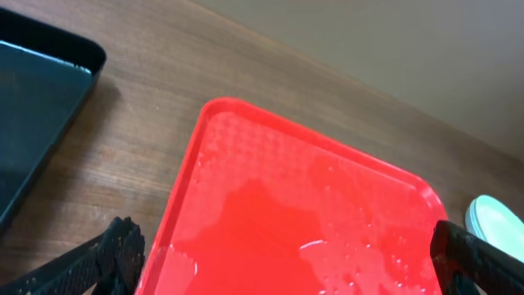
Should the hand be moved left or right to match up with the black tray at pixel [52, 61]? I'm going with left.
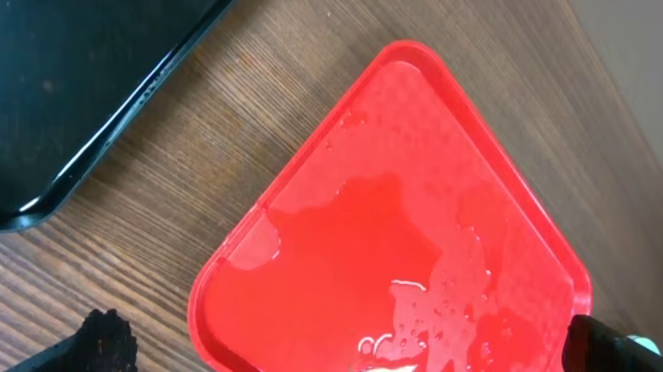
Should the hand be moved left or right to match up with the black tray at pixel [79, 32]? I'm going with left.
